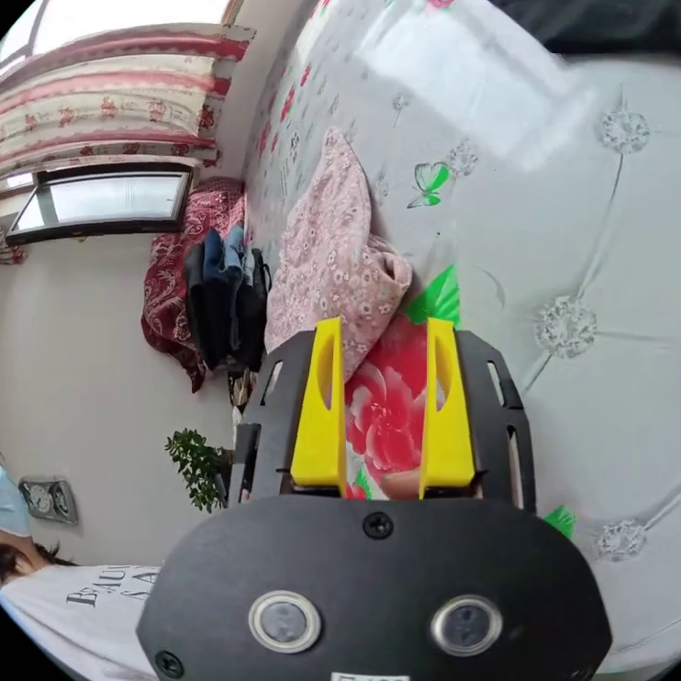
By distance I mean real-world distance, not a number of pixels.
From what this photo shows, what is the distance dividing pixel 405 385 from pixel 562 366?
0.136 meters

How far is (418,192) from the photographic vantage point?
7.79 inches

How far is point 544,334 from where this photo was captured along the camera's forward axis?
116mm

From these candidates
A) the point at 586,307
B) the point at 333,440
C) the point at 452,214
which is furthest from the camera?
the point at 452,214

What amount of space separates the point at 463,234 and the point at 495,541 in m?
0.181

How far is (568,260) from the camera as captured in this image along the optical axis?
100 mm

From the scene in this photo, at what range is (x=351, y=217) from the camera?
0.280m

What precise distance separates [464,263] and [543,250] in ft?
0.192

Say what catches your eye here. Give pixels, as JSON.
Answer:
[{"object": "pajamas", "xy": [331, 253]}]

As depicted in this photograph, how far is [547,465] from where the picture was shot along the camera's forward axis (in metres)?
0.110

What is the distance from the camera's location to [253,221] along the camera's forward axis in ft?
3.425

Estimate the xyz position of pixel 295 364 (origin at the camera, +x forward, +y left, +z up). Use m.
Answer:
(0.095, 0.016, -0.009)

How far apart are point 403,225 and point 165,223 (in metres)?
1.616

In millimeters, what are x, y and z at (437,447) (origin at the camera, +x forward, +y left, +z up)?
(65, -26, -30)

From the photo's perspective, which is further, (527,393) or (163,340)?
(163,340)

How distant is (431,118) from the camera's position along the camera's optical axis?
16.9cm

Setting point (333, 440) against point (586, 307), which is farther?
point (586, 307)

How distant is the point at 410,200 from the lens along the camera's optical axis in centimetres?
20.7
